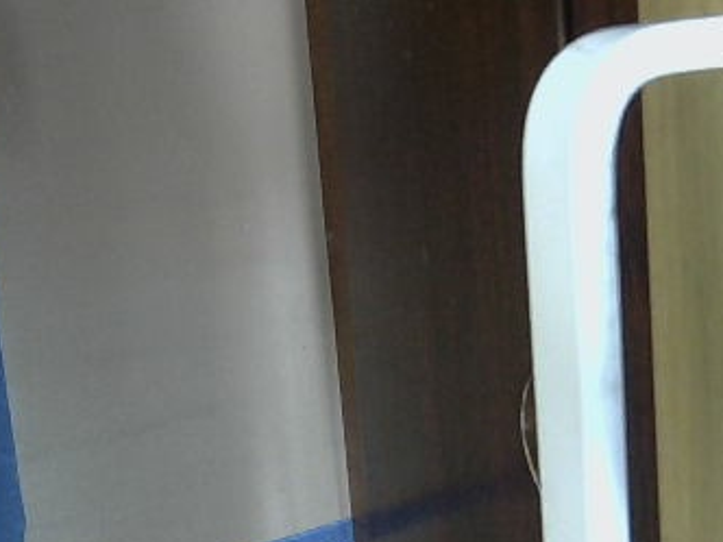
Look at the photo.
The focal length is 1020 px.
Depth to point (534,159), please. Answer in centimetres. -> 16.6 centimetres or so.
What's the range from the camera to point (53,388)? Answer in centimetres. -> It's 28.6 centimetres away.
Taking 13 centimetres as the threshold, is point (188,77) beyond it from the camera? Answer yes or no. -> yes
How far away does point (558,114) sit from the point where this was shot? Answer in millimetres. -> I'd say 159 millimetres.
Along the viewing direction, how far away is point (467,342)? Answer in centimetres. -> Looks like 25.7 centimetres.
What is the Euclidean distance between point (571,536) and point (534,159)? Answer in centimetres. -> It's about 6.4 centimetres.
